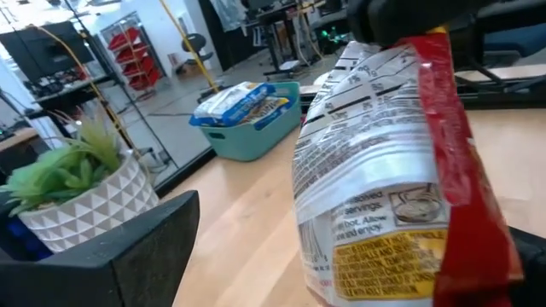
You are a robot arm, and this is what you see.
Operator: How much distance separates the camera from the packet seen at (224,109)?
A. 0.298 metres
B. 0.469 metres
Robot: B. 0.469 metres
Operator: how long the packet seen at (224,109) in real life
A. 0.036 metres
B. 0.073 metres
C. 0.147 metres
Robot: C. 0.147 metres
